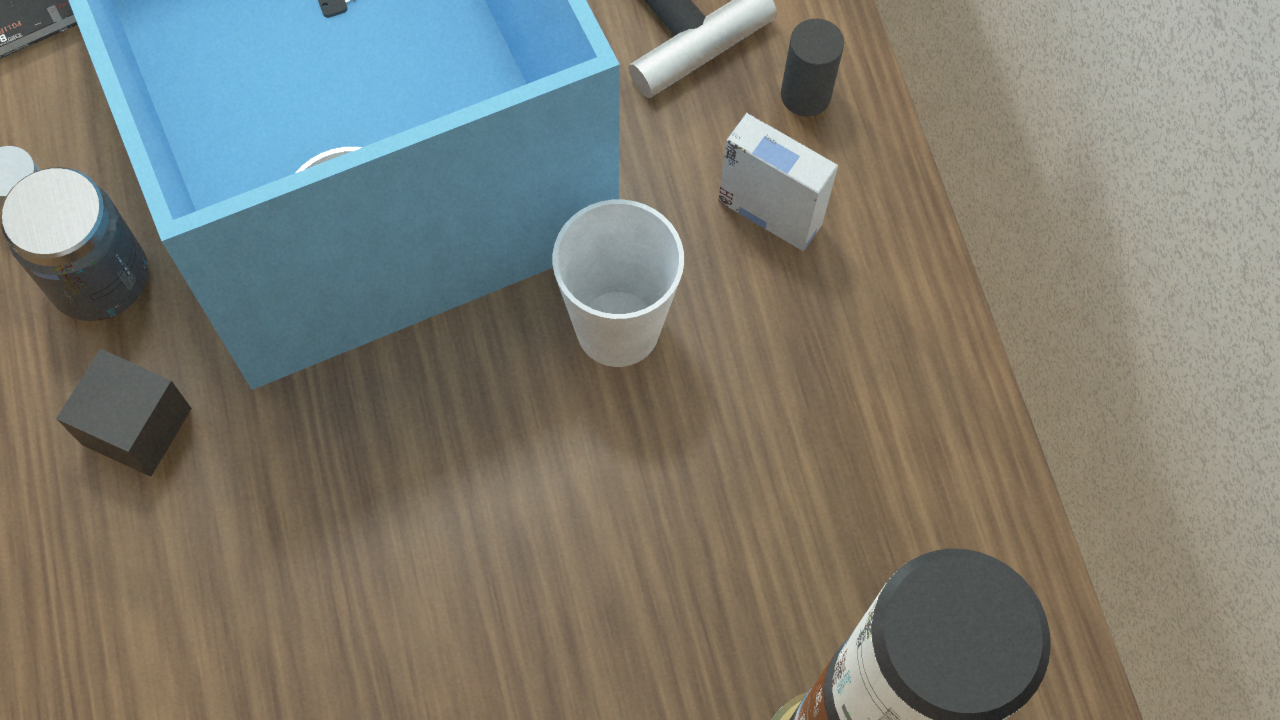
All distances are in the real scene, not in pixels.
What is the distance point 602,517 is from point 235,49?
42.7 centimetres

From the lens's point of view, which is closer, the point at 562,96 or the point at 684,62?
the point at 562,96

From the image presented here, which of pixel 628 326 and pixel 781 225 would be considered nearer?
pixel 628 326

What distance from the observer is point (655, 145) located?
3.597 ft

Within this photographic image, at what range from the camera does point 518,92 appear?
857 mm

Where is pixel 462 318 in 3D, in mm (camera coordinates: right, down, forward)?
(-117, -27, 1047)

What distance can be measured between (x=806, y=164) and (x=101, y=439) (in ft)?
1.521

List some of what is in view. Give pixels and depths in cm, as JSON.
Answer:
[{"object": "cup", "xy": [618, 278], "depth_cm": 103.6}, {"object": "jar", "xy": [74, 243], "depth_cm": 95.5}]

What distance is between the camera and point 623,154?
43.05 inches

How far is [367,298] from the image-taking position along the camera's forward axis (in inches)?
38.67

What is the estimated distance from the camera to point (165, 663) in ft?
3.152

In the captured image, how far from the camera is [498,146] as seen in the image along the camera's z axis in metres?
0.886

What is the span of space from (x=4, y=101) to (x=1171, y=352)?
0.843m

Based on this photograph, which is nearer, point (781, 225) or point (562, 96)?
point (562, 96)

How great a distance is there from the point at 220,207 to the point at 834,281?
41.9 cm

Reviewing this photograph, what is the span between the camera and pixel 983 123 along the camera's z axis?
1409 millimetres

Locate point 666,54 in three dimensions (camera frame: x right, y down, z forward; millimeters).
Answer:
(18, -210, 1093)

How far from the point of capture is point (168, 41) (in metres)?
1.118
